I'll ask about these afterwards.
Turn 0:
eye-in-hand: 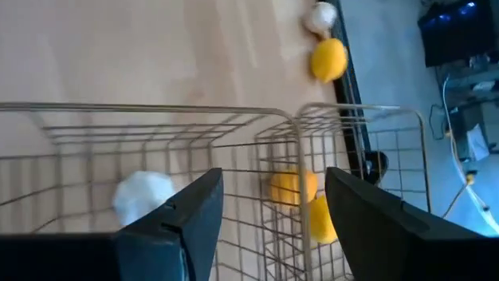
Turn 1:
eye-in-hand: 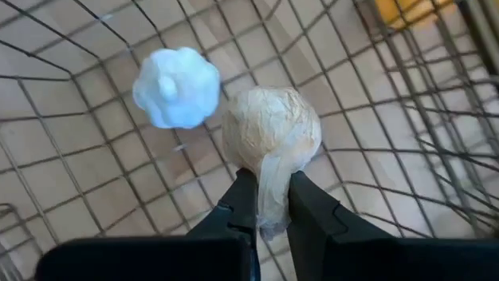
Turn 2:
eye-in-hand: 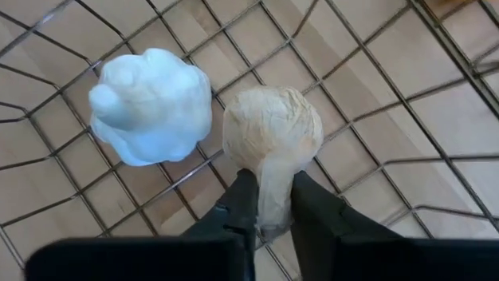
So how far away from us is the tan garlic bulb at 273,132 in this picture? I'd say 4.1 inches.
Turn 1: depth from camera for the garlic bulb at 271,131 Close to 4.2 inches.
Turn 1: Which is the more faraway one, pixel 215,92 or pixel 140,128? That's pixel 140,128.
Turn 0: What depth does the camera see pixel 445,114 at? It's about 102.2 inches away.
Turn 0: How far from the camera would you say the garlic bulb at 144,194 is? 9.5 inches from the camera.
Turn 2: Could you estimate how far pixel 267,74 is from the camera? About 6.0 inches from the camera.
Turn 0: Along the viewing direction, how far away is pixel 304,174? Somewhere near 9.1 inches.
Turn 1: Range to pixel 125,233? I'd say 8.5 inches.
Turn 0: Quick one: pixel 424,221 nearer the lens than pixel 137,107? yes
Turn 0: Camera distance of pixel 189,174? 12.2 inches.
